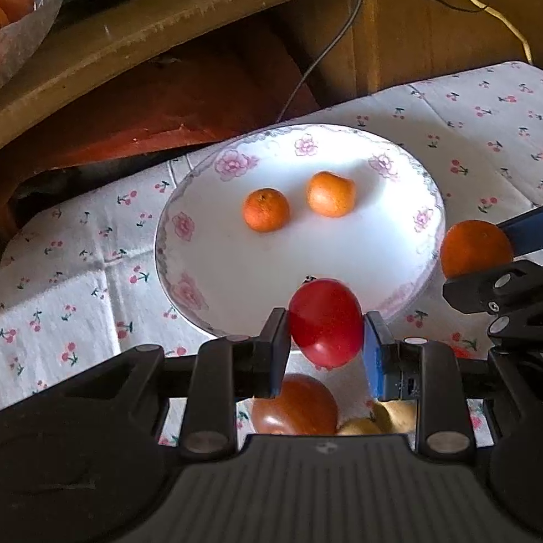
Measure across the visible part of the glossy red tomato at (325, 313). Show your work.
True size ≈ 3.4 cm
Edge pixels: (325, 278), (325, 369)
Size in the image = 369 − 278 = 91 px
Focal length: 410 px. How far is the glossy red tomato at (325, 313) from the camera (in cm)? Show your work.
Depth = focal length × true size / size in the image = 410 × 3.4 / 91 = 15.3 cm
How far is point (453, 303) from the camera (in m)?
0.176
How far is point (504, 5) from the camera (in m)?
0.361
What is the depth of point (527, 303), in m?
0.120
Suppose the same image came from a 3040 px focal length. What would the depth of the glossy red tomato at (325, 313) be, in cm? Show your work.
Depth = focal length × true size / size in the image = 3040 × 3.4 / 91 = 113.6 cm
